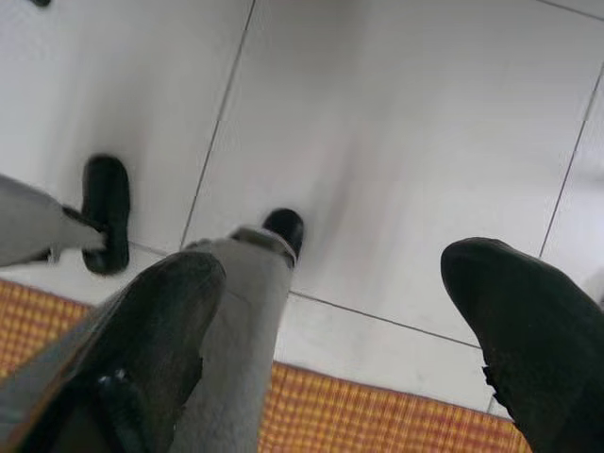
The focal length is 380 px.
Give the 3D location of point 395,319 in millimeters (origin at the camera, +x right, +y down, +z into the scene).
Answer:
(143, 149, 582)

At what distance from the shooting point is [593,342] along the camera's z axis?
0.201 feet

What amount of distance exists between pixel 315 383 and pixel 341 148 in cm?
38.1

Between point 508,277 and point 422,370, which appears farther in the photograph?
point 422,370

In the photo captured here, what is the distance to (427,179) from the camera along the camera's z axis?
58.6cm

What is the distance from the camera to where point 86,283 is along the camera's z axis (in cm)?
63.2

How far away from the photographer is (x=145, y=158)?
59.5 centimetres

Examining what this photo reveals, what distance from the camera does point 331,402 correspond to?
622 mm

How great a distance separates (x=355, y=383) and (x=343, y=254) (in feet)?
0.713

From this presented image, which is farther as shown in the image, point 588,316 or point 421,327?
point 421,327

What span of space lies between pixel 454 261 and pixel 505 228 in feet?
1.829

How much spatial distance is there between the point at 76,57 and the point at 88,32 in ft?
0.137

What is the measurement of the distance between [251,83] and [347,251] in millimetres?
299

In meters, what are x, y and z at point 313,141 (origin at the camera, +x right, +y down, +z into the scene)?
(0.018, -0.124, 0.588)

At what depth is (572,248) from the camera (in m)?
0.590

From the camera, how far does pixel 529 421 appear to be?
7.1 centimetres

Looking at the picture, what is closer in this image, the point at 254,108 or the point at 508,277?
the point at 508,277

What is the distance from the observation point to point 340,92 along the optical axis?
1.911ft

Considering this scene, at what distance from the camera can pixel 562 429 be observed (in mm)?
63

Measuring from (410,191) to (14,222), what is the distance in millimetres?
499

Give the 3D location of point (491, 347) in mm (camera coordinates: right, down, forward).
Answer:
(42, 28, 84)
